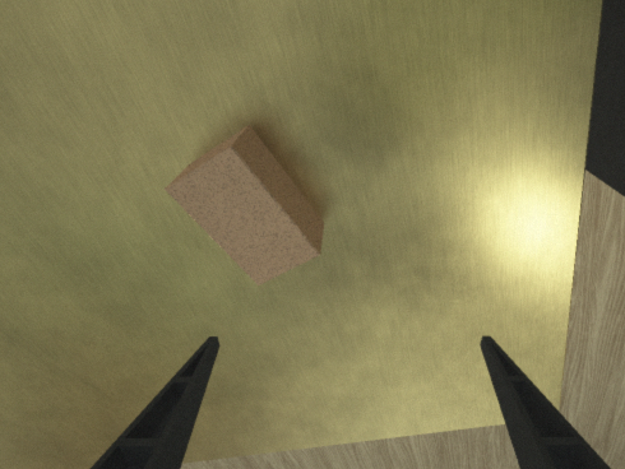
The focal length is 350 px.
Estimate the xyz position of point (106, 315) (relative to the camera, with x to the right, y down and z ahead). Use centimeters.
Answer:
(-16.5, 6.4, 31.6)

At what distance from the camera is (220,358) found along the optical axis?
0.336m

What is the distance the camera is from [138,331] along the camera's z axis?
1.063 ft

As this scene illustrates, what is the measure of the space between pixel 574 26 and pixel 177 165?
0.239 m

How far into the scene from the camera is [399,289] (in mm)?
272

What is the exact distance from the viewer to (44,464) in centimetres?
46.8

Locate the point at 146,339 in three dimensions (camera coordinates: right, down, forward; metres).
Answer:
(-0.140, 0.088, 0.329)

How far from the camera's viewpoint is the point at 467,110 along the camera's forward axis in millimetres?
191

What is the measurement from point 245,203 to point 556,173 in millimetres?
193

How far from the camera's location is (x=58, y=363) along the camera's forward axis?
357 millimetres

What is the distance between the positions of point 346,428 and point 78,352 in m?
0.265

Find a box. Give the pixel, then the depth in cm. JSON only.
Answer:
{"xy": [250, 207], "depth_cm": 19.9}

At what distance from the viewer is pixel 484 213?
228mm

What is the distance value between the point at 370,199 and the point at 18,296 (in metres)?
0.289

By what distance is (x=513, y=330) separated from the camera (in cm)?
28.6
